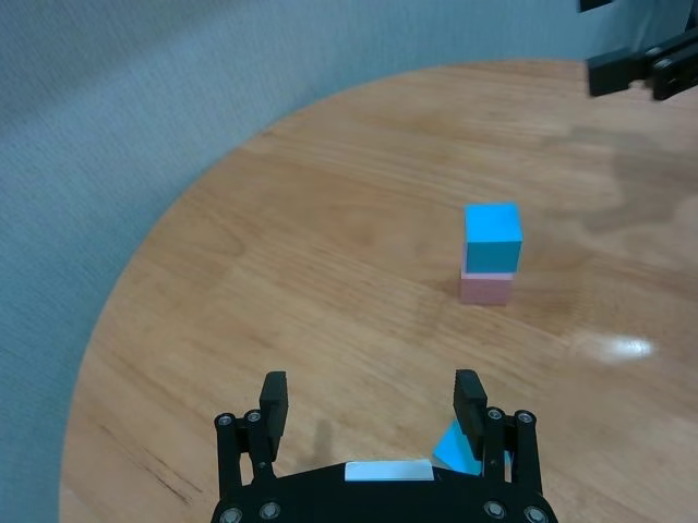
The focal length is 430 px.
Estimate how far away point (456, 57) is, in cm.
62.3
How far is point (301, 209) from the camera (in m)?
0.373
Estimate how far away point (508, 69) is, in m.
0.438
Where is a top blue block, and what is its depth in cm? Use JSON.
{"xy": [491, 222], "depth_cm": 24.7}
